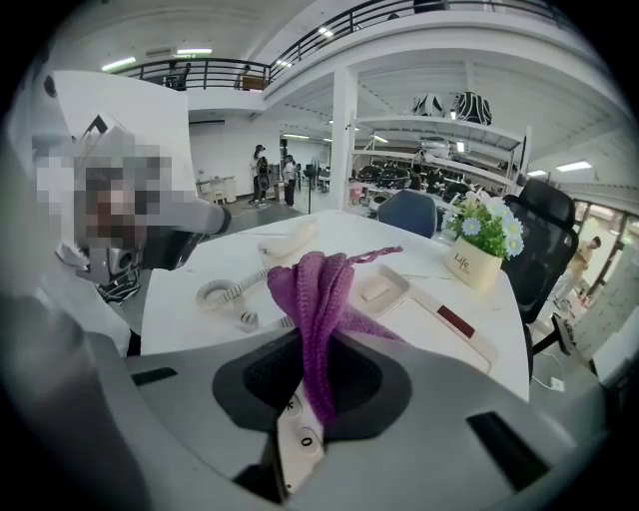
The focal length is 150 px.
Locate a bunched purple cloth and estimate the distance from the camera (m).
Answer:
(316, 290), 0.099 m

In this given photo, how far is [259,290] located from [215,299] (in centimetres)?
6.8

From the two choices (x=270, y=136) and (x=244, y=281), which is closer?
(x=244, y=281)

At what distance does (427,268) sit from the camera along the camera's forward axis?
11.34 inches

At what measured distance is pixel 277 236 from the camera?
419 millimetres

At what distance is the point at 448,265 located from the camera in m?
0.283

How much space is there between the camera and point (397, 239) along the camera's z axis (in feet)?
1.384

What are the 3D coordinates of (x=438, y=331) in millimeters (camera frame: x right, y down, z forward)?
(103, 67, 99)

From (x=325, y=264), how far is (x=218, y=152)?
4.997m

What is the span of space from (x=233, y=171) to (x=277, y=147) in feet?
5.032

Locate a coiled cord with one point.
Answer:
(216, 292)

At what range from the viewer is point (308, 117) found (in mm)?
3645

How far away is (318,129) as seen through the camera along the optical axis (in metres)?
4.070

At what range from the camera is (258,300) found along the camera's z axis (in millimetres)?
211

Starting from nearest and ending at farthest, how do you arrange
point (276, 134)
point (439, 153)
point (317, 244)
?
point (317, 244)
point (439, 153)
point (276, 134)

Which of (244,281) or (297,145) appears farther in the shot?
(297,145)

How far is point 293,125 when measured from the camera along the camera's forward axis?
12.610 feet

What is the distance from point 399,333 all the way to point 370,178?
2113mm

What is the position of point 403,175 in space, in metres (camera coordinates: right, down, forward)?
(1.022, -0.934, 1.537)
